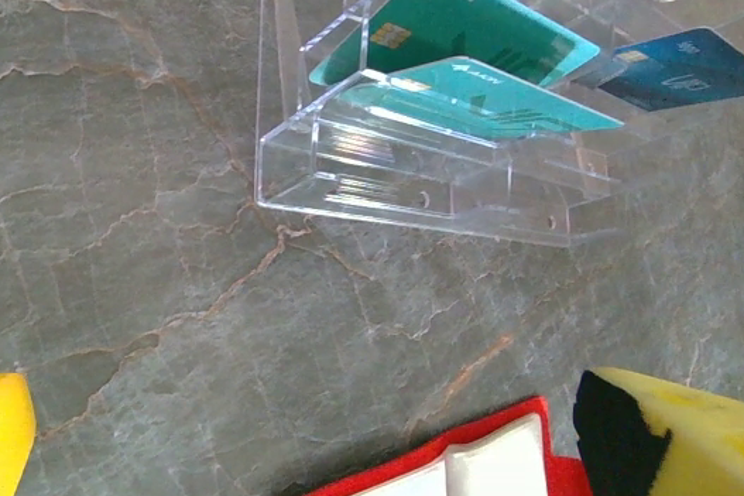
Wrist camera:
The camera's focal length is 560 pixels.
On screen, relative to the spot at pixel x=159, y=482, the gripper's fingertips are higher.
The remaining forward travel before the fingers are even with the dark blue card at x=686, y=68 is 148 mm.
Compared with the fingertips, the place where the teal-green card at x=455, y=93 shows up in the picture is higher.
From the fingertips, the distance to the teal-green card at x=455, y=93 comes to 106 mm.
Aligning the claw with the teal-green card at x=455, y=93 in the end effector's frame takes 45 mm to the right and 27 mm up.
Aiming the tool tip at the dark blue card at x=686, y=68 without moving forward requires 150 mm to the right and 22 mm up.
